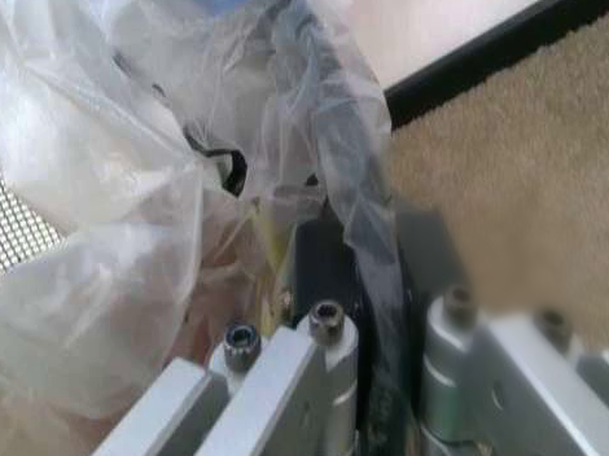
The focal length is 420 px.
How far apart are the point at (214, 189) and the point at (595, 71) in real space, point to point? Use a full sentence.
The point at (214, 189) and the point at (595, 71) are 46.1 cm apart.

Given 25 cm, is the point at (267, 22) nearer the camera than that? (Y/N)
Y.

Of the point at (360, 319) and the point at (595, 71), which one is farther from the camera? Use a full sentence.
Of the point at (595, 71) and the point at (360, 319), the camera is farther from the point at (595, 71).

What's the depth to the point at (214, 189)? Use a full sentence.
The depth at the point at (214, 189) is 14.1 cm.

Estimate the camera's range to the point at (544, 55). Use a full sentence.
Relative to the camera, the point at (544, 55) sits at a depth of 46.5 cm.

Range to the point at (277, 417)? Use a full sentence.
The z-distance from the camera to the point at (277, 417) is 6.5 cm.

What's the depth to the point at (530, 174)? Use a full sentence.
The range from the camera to the point at (530, 174) is 42.8 cm.

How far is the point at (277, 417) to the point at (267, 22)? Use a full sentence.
The vector from the point at (277, 417) to the point at (267, 22) has a length of 8.7 cm.

